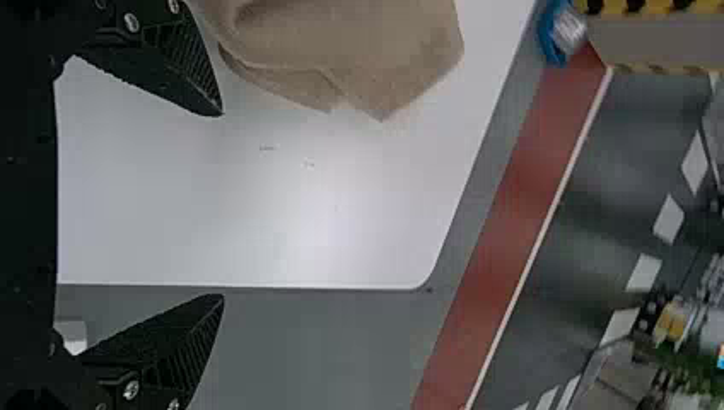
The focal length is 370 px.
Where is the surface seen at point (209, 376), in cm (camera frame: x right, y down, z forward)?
(-58.2, 63.7, 135.3)

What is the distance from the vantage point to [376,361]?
1.987 metres

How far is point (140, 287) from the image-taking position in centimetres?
109.9

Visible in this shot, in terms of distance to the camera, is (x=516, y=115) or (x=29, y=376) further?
(x=516, y=115)

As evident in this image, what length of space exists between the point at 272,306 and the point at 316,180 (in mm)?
1173

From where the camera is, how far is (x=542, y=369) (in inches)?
161.00

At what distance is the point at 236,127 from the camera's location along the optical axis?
313 mm

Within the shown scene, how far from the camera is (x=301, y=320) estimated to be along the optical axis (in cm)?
154.6

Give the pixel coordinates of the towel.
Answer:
[342, 52]

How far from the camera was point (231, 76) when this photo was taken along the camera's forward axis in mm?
297

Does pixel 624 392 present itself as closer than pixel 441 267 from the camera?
No

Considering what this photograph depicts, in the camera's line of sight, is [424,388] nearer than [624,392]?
Yes

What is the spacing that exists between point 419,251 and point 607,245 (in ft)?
14.939

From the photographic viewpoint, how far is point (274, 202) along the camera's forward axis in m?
0.359

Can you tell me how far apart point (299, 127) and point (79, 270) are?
20.9 centimetres

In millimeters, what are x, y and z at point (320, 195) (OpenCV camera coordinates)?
(-50, -8, 391)

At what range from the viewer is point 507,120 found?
2042 millimetres

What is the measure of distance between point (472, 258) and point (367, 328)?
83.0cm
